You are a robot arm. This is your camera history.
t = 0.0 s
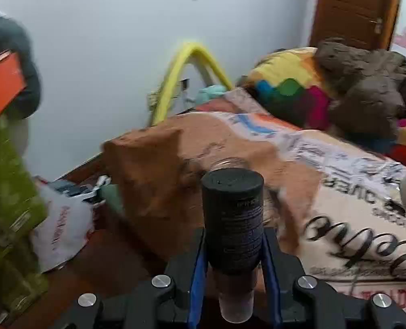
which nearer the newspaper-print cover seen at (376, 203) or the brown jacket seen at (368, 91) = newspaper-print cover
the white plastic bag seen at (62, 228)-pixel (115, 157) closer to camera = pixel (115, 157)
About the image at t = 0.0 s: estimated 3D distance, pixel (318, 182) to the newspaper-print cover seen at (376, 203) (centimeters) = 13.0
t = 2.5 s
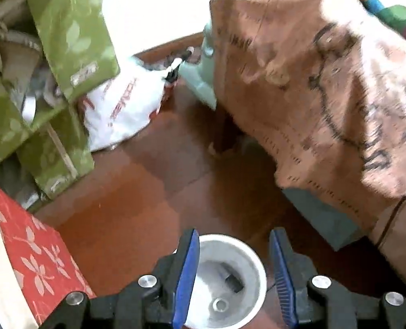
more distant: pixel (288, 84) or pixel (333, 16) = pixel (288, 84)
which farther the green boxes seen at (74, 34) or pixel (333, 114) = green boxes seen at (74, 34)
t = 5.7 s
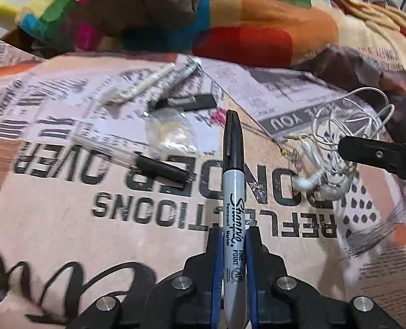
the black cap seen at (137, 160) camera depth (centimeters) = 20.9
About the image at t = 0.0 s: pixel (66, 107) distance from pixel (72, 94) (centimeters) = 6.3
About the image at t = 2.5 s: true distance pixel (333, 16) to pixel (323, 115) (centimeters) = 16.0
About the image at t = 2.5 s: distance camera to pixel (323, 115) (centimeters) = 29.0
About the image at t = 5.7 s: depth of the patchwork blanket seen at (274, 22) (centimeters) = 37.2
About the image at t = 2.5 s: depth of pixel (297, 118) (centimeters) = 35.3
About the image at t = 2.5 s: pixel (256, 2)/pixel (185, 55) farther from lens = pixel (185, 55)
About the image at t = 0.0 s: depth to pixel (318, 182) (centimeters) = 45.0
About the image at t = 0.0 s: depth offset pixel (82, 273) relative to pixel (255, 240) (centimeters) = 64.7
